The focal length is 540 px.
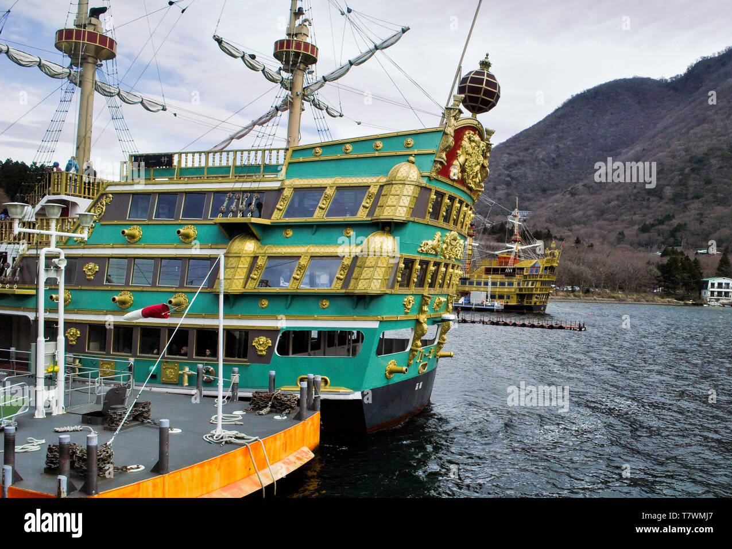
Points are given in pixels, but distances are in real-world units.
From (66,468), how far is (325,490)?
7106 millimetres

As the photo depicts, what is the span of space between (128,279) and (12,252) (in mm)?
6547

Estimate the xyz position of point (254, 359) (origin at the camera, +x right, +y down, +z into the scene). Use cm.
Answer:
(-377, 287, 1836)

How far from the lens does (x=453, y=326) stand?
67.6 m

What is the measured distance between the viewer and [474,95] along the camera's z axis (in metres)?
20.9

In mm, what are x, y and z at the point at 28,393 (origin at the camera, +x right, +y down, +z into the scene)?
(-9474, 3333, 15343)

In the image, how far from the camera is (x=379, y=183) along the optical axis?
59.3 ft

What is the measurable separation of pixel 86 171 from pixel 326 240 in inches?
496

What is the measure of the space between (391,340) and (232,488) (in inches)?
326

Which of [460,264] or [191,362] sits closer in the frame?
[191,362]

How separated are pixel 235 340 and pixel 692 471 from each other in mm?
15893

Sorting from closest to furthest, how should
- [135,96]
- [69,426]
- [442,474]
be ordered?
1. [69,426]
2. [442,474]
3. [135,96]

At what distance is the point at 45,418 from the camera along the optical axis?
13852 mm

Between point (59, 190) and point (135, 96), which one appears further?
point (135, 96)

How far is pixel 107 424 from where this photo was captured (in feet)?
43.1

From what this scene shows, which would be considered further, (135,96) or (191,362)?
(135,96)

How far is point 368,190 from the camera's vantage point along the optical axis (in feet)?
59.9

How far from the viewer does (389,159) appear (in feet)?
60.5

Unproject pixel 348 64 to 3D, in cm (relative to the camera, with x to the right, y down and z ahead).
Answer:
(-85, -1035, 2685)

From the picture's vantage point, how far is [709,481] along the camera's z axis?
55.9 feet

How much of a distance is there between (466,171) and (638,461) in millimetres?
11774

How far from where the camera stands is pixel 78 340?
806 inches

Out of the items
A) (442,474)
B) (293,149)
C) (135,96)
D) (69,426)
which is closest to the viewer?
(69,426)
